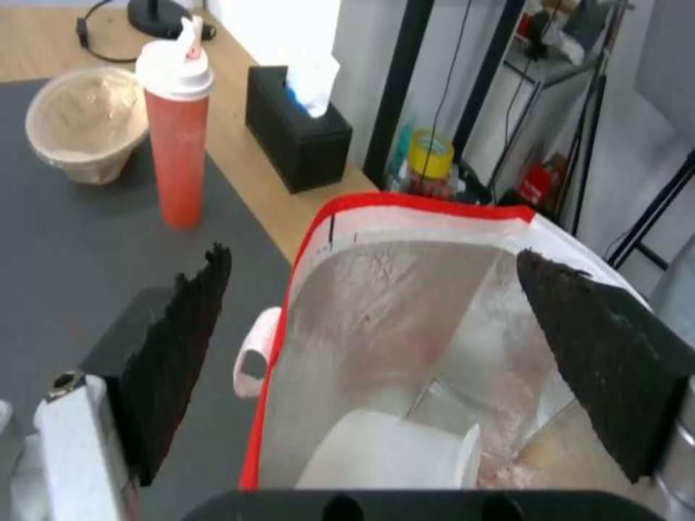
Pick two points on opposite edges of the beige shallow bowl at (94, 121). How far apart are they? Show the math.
Real size ~ 15.9 cm
Edge pixels: (43, 85), (135, 150)
Size in the image = sqrt((135 - 43)**2 + (150 - 85)**2) = 113 px
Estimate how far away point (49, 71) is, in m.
0.658
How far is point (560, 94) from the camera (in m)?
1.838
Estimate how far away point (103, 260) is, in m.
0.467
